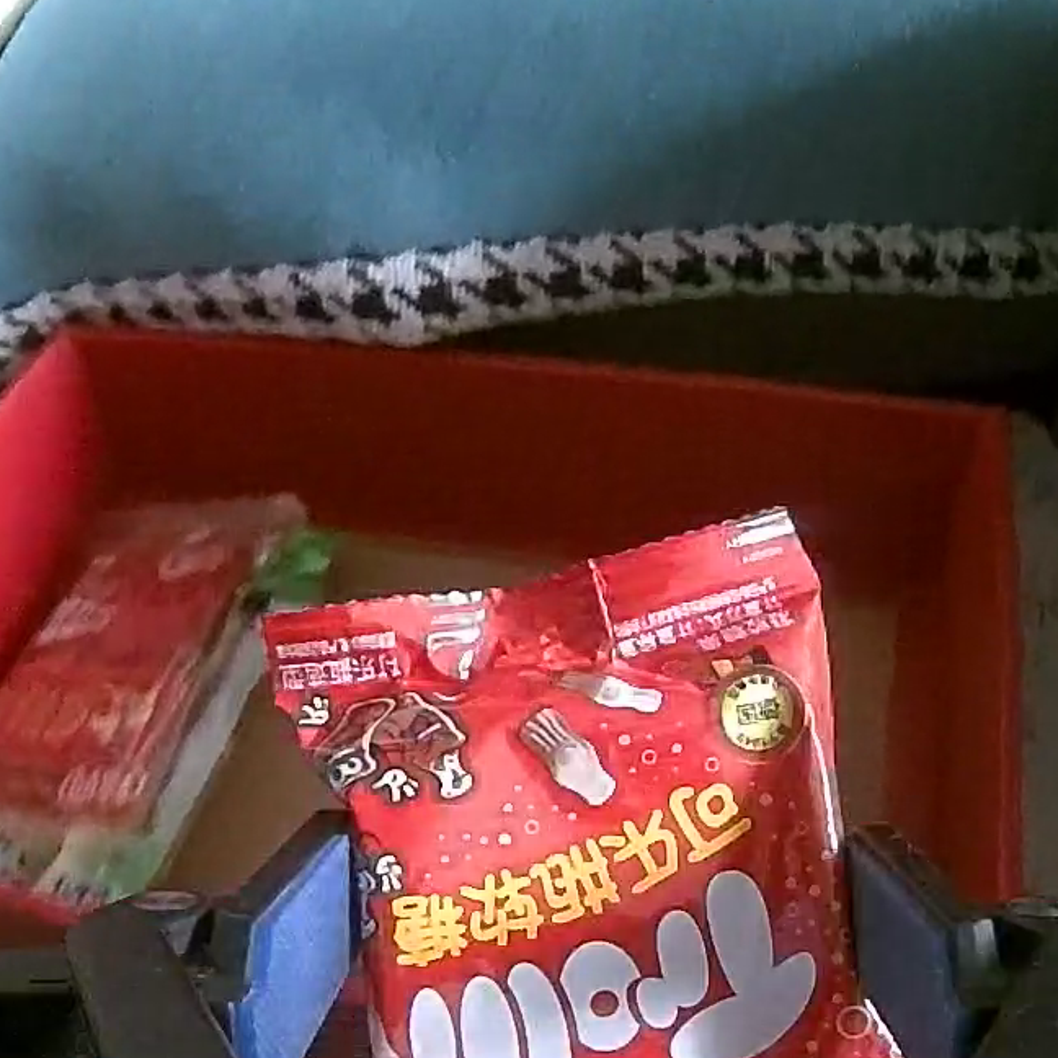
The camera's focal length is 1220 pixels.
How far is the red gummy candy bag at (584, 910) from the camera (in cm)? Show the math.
True size: about 5.4 cm
Edges: (367, 958), (837, 855)
Apparent size = sqrt((837 - 367)^2 + (958 - 855)^2) = 481 px
Distance = focal length * true size / apparent size = 1220 * 5.4 / 481 = 13.7 cm
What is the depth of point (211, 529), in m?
0.338
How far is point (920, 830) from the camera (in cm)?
28.7
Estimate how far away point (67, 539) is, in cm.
35.5
